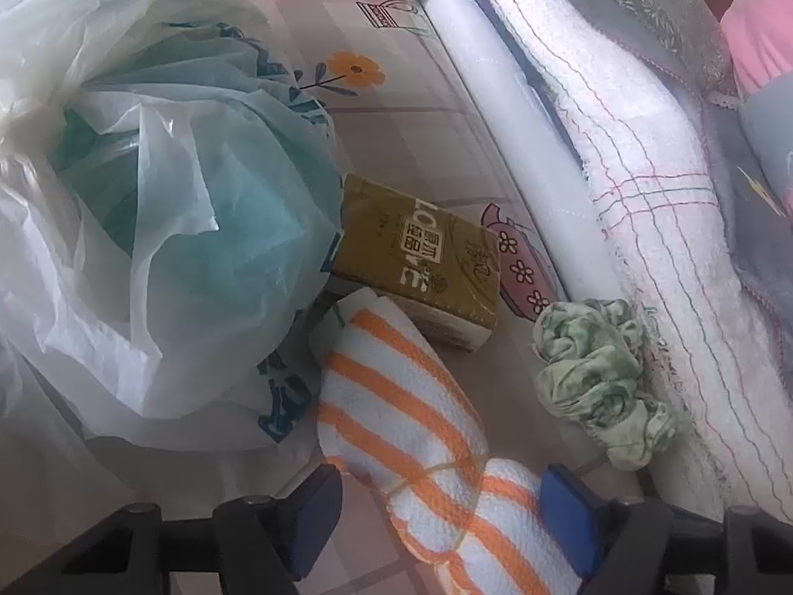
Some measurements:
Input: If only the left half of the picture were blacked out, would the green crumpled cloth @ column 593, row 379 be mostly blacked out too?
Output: no
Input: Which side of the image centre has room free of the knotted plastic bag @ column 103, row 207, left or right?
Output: right
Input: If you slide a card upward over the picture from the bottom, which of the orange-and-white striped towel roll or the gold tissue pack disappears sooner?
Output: the orange-and-white striped towel roll
